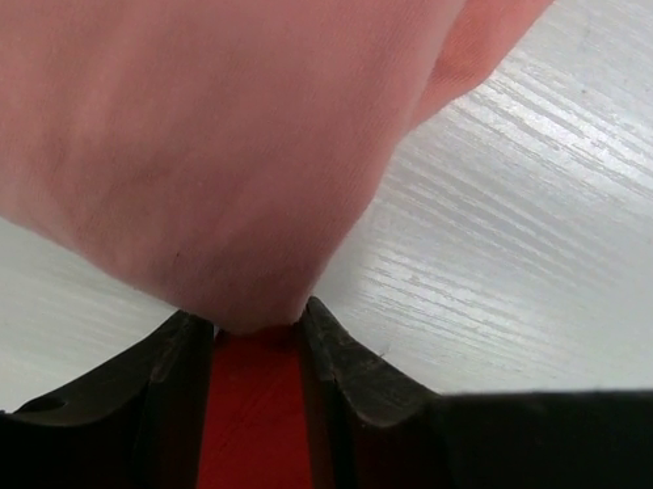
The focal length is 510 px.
- Would the test x < width / 2 evaluate to true for the pale salmon pink cloth t-shirt @ (184, 98)?
- yes
- Sliding the pale salmon pink cloth t-shirt @ (184, 98) straight sideways out of the frame, which way is the shorter trip, left or right?
- left
